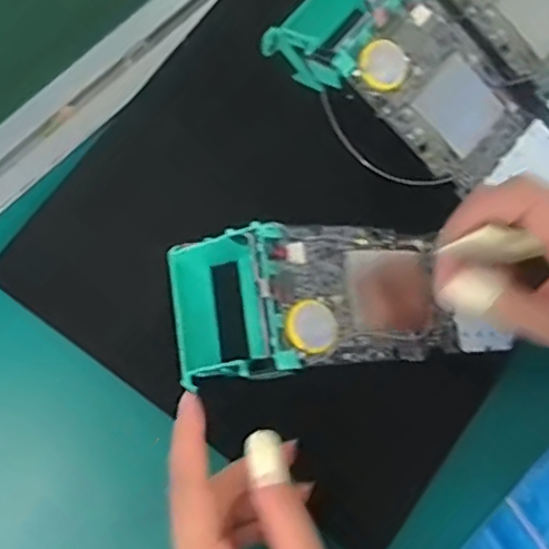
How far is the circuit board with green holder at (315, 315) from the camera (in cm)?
34.9
